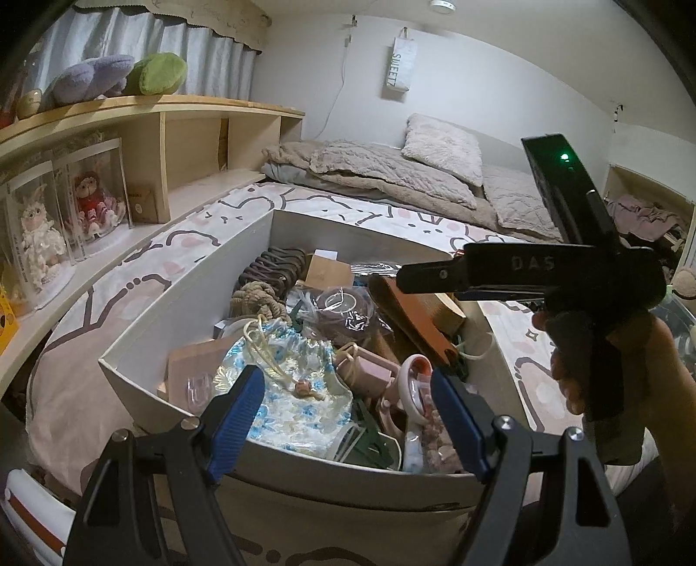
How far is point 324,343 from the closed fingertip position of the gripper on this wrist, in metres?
0.084

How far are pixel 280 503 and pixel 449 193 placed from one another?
3.466 ft

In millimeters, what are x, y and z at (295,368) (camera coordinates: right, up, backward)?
(-37, -51, -191)

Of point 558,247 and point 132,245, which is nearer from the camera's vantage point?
point 558,247

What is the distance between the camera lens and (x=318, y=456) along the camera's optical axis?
0.130 m

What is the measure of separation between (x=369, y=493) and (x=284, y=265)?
0.876ft

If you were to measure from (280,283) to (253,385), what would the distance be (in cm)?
19.4

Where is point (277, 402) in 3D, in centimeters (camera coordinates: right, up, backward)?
(-4.4, -6.7, -16.1)

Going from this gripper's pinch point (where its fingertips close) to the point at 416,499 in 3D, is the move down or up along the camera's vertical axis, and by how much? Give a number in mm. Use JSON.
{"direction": "down", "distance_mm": 83}

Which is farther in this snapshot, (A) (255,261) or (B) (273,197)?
(B) (273,197)

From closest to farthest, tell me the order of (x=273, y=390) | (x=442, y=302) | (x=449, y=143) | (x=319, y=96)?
1. (x=273, y=390)
2. (x=442, y=302)
3. (x=449, y=143)
4. (x=319, y=96)

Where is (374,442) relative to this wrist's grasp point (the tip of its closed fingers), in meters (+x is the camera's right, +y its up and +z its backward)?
(0.019, -0.058, -0.025)

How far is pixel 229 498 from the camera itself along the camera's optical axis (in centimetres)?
15.3

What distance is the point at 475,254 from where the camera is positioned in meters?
0.106

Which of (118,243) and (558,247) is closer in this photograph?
(558,247)

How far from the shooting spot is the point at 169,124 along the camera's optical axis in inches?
23.03

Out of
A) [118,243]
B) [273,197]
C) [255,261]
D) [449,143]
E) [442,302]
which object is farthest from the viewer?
[449,143]

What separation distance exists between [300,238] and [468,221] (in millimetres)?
810

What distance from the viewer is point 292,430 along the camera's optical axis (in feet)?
0.464

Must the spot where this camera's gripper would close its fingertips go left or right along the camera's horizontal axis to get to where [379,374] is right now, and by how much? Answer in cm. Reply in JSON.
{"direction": "right", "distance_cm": 2.5}

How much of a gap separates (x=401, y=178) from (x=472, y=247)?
931 mm

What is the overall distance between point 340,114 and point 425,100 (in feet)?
1.453

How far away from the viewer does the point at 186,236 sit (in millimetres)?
454

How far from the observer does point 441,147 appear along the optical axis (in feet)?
3.177

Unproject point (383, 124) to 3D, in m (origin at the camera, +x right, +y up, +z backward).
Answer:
(0.195, 0.890, -1.148)

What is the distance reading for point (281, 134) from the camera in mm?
1203

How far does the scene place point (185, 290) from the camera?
0.186m
